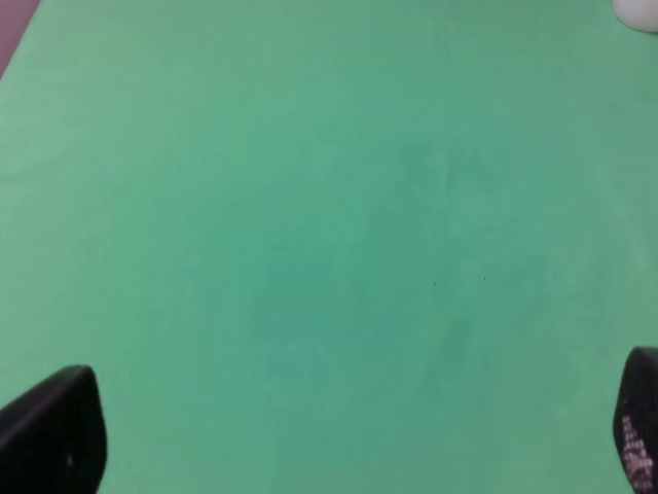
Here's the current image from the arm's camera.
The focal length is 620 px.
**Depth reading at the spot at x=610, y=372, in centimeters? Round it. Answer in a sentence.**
Seen from the camera, the spot at x=610, y=372 lies at a depth of 37 cm.

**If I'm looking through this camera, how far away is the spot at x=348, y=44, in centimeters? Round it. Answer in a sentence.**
The camera's distance to the spot at x=348, y=44 comes out to 49 cm.

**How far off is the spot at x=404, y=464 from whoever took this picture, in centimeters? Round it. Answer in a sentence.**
Looking through the camera, the spot at x=404, y=464 is about 34 cm away.

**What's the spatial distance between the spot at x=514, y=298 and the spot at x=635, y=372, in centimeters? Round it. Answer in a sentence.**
The distance from the spot at x=514, y=298 to the spot at x=635, y=372 is 29 cm.

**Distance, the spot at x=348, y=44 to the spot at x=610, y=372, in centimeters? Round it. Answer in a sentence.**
The segment joining the spot at x=348, y=44 and the spot at x=610, y=372 has a length of 30 cm.

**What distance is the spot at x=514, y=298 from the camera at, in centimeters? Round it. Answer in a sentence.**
From the viewpoint of this photo, the spot at x=514, y=298 is 39 cm away.

